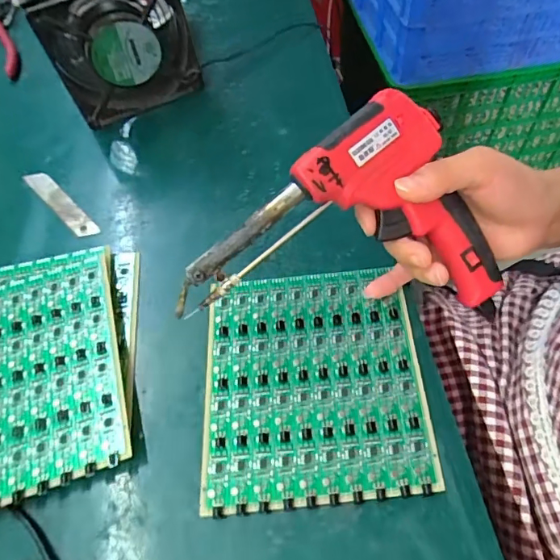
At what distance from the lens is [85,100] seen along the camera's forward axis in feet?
1.48

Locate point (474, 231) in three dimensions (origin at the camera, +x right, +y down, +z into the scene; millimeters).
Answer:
(128, -32, 299)

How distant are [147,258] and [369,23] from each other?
0.92 metres

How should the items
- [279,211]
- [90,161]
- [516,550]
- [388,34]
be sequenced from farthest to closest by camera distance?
[388,34] > [90,161] > [516,550] > [279,211]

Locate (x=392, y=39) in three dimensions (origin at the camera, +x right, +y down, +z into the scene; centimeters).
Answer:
(23.3, -49.6, 93.2)

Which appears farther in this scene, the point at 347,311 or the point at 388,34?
the point at 388,34

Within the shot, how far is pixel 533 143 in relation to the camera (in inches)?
45.91

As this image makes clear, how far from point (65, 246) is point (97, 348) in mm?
107

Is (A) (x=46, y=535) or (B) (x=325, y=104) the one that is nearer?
(A) (x=46, y=535)

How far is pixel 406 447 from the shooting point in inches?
11.54

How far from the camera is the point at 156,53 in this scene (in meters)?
0.43

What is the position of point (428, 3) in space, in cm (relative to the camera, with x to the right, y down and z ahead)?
(26.6, -49.4, 79.6)

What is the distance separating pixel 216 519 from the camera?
0.29m

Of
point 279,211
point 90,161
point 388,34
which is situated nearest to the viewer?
point 279,211

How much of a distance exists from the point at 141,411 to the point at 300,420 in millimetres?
107

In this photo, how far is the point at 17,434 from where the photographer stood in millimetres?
317

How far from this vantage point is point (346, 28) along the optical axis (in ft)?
3.53

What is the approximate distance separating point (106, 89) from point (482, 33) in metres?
0.77

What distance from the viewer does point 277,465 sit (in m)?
0.30

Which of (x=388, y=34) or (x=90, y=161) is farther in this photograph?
(x=388, y=34)

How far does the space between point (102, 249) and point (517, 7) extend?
884 millimetres

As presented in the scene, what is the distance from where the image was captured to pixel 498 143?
1.14 metres

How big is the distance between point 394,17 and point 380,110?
755 millimetres
